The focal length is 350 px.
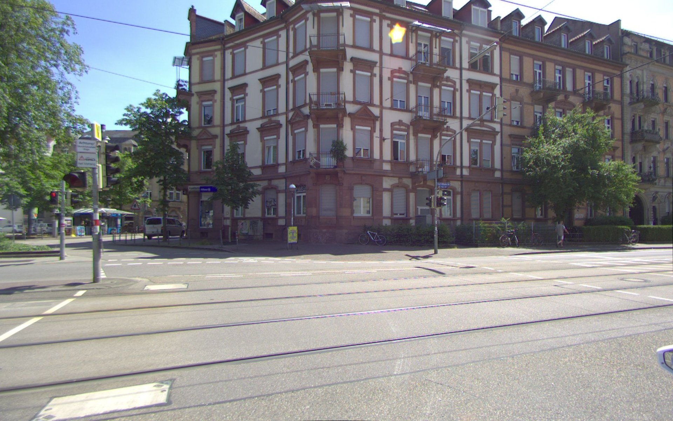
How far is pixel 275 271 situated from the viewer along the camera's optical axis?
36.3ft

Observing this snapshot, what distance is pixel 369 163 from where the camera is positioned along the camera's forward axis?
23264 millimetres

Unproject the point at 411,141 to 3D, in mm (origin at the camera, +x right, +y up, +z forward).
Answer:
(5170, 4918, 24694)

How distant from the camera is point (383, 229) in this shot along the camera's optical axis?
21.9 meters

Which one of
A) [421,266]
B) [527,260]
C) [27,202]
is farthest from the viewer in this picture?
[27,202]

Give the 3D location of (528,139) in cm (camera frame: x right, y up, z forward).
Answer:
(1317, 494, 2396)

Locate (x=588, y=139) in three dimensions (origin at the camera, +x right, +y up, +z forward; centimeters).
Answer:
(1707, 482, 2365)

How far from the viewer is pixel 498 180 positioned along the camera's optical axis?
2723 centimetres

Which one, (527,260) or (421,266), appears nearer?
(421,266)

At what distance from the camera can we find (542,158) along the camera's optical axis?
891 inches

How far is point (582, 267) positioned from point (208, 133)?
26.8 m

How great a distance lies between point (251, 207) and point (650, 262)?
23.1 m

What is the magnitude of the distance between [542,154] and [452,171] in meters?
5.89

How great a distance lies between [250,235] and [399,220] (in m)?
11.0

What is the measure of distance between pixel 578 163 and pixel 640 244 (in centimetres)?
610

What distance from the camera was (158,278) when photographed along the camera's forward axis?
9830mm

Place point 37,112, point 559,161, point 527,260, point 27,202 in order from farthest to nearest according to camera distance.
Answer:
point 27,202 > point 559,161 > point 37,112 > point 527,260

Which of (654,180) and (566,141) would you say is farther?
(654,180)

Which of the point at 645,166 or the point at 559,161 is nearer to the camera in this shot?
the point at 559,161

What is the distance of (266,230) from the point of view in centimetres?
2557

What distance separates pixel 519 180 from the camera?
2657 centimetres

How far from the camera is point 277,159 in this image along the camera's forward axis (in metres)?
25.3

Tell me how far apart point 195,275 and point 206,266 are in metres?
2.34
